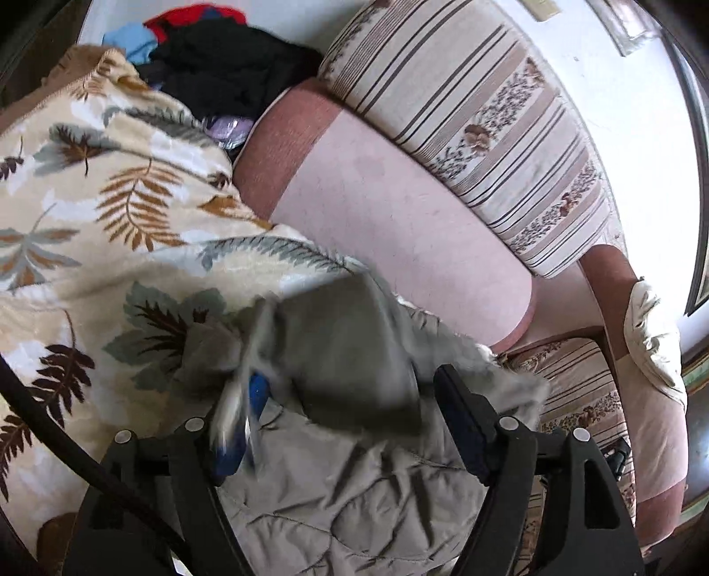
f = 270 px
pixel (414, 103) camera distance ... 33.2 cm
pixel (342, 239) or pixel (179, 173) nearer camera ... pixel (179, 173)
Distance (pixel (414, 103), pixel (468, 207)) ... 23.6 cm
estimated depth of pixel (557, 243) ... 52.9 cm
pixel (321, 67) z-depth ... 31.3 cm
